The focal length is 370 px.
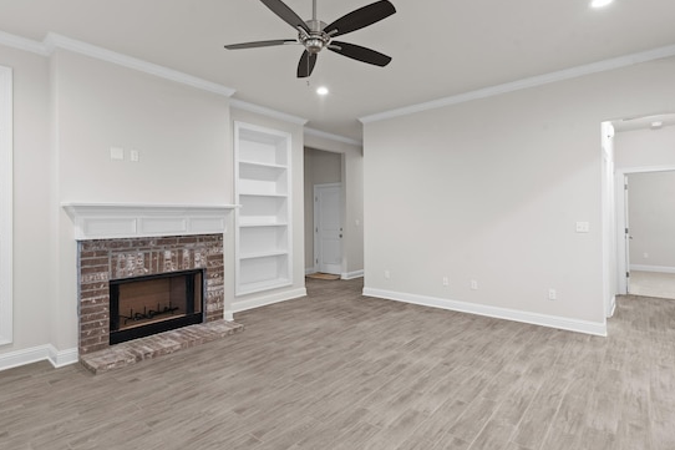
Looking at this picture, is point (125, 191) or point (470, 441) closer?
point (470, 441)

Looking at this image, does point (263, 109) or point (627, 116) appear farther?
point (263, 109)

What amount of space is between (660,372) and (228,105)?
5.23 metres

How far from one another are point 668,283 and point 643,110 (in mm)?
5310

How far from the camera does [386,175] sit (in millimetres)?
6043

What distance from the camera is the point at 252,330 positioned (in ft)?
14.5

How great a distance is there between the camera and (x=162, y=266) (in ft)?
13.4

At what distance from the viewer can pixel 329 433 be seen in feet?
7.89

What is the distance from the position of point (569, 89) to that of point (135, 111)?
4.88 metres

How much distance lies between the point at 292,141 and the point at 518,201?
11.3 ft

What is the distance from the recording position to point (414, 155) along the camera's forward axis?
5.74 m

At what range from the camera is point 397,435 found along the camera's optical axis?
239 centimetres

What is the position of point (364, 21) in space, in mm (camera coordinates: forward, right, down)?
(2377, 171, -1317)

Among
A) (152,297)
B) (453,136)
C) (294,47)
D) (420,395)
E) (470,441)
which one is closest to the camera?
(470,441)

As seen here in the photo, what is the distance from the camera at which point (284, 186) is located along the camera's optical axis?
237 inches

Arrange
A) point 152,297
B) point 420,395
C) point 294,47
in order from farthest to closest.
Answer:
point 152,297 → point 294,47 → point 420,395

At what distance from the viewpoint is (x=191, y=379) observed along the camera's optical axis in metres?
3.13

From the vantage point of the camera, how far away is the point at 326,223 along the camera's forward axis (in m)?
8.53

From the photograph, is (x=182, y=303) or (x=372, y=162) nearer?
(x=182, y=303)

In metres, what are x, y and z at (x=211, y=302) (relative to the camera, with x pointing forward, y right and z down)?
(4.55, -1.54, 0.93)

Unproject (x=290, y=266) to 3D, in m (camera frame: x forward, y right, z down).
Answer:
(6.03, -0.76, 0.65)

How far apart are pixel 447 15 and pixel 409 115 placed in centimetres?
271

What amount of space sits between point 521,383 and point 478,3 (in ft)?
9.93
